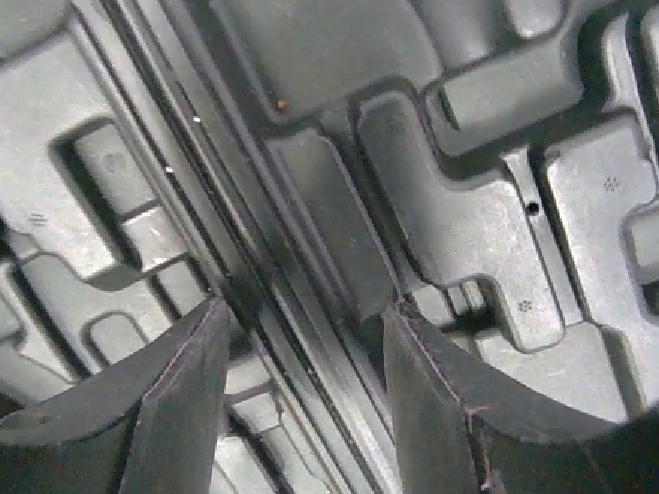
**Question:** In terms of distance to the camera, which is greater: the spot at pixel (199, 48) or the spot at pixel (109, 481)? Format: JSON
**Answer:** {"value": "spot at pixel (199, 48)"}

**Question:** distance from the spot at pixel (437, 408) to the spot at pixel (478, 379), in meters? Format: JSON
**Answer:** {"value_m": 0.011}

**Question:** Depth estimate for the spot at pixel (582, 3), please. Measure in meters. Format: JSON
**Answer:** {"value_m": 0.140}

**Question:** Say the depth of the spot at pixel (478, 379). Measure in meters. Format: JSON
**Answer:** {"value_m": 0.092}

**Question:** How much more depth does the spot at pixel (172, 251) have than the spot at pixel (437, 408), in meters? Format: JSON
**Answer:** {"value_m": 0.066}

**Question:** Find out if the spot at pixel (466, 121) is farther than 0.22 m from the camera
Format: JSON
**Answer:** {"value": false}

